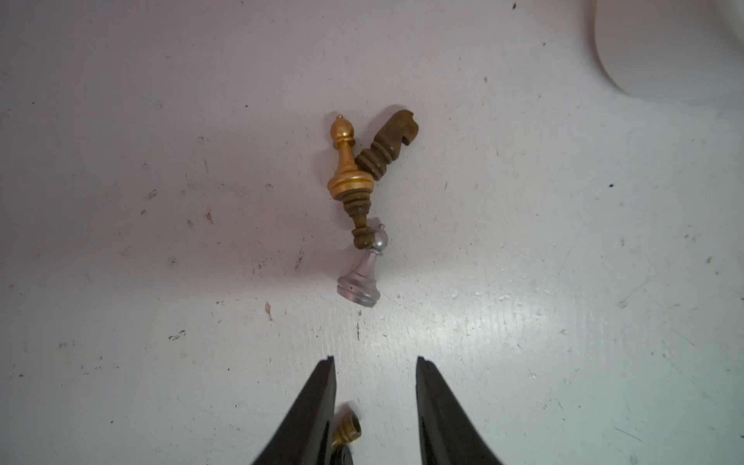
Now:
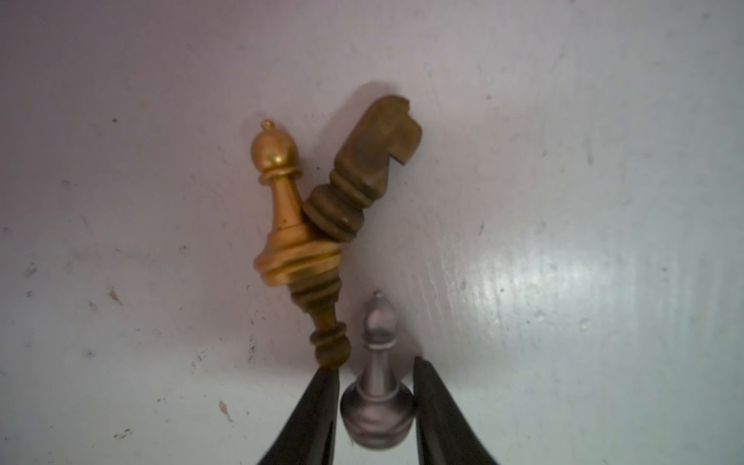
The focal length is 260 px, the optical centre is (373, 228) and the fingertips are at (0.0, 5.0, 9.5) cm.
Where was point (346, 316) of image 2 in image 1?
[370, 225]
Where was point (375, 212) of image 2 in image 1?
[391, 169]
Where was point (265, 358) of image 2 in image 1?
[307, 267]
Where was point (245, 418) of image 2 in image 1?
[282, 317]
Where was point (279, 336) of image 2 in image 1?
[320, 250]
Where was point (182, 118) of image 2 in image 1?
[288, 110]
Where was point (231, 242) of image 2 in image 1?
[301, 184]
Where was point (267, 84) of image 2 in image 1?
[340, 98]
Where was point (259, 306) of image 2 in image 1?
[311, 228]
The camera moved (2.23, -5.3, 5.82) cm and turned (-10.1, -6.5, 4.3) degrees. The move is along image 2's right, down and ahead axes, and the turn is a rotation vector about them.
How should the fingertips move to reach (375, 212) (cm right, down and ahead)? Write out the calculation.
Match in image 1: (391, 169)
Lens distortion: small
Corrected for the turn = (391, 169) rotated by (10.1, 6.5, -4.3) degrees = (416, 115)
Parallax in y = 115 − 212 = -97 px
Pixels from centre = 115 − 228 = -113 px
Depth = (focal length × move down − pixels from centre × move ahead) ÷ parallax = (260 × (-5.3) − (-113) × 5.82) ÷ (-97) = (-1378 − (-657.66)) ÷ (-97) = -720.34 ÷ (-97) = 7.4 cm
Right of the camera = (x − centre x) × depth ÷ focal length = (375 − 373) × 7.4 ÷ 260 = 0.1 cm
Down from the camera = (y − centre y) × depth ÷ focal length = (212 − 228) × 7.4 ÷ 260 = -0.5 cm
Offset = (right, down, depth) − fingertips = (0.1, -0.5, 7.4) − (0.0, 5.0, 9.5) = (0.1, -5.5, -2.1) cm
Between the fingers? no
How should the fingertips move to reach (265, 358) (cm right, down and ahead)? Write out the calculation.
Match in image 1: (307, 267)
Lens distortion: small
Corrected for the turn = (307, 267) rotated by (10.1, 6.5, -4.3) degrees = (340, 224)
Parallax in y = 224 − 358 = -134 px
Pixels from centre = 224 − 228 = -4 px
Depth = (focal length × move down − pixels from centre × move ahead) ÷ parallax = (260 × (-5.3) − (-4) × 5.82) ÷ (-134) = (-1378 − (-23.28)) ÷ (-134) = -1354.72 ÷ (-134) = 10.1 cm
Right of the camera ≈ -4.2 cm
Down from the camera ≈ 4.7 cm
Offset = (right, down, depth) − fingertips = (-4.2, 4.7, 10.1) − (0.0, 5.0, 9.5) = (-4.2, -0.3, 0.6) cm
Between the fingers? maybe
